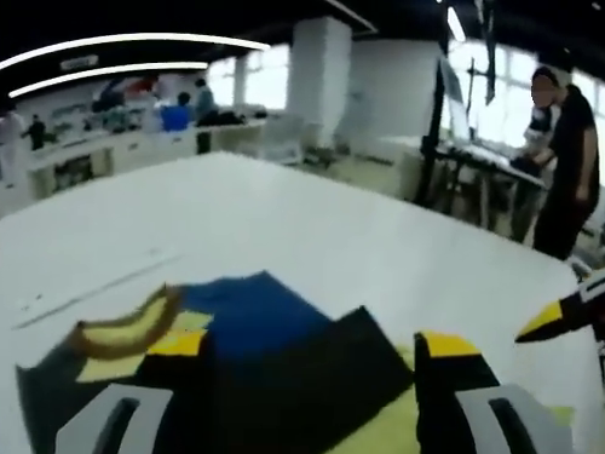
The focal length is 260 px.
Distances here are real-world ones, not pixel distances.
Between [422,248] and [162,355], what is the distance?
1.236 ft

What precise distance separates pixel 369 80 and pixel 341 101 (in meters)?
0.65

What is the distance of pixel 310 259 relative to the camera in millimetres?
334

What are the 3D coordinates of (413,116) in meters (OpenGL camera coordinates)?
(1.765, 1.772, -3.599)

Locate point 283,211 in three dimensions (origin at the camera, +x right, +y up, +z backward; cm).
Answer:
(-3.4, 2.9, -47.1)

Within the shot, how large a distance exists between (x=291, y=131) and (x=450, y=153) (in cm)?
209.2

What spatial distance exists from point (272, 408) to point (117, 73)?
6.47m

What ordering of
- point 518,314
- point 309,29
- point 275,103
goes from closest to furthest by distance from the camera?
point 518,314 → point 309,29 → point 275,103

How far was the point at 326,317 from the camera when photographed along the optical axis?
236 mm

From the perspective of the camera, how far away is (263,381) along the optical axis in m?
0.17

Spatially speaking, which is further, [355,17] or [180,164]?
[355,17]

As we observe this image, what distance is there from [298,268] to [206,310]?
0.13 m

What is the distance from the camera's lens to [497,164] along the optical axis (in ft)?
1.49

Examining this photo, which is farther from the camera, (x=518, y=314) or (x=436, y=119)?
(x=436, y=119)

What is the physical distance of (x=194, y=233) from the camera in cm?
38.1

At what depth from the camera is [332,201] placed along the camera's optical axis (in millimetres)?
530

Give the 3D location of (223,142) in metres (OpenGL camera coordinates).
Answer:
(-1.033, 1.095, -3.112)

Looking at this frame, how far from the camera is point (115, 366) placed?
0.499 ft

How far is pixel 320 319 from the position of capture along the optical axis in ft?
0.76

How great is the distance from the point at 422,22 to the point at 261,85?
11.112ft

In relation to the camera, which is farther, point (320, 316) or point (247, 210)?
point (247, 210)

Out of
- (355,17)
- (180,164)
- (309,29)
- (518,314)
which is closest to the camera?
(518,314)

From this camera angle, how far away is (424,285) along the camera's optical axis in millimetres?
288
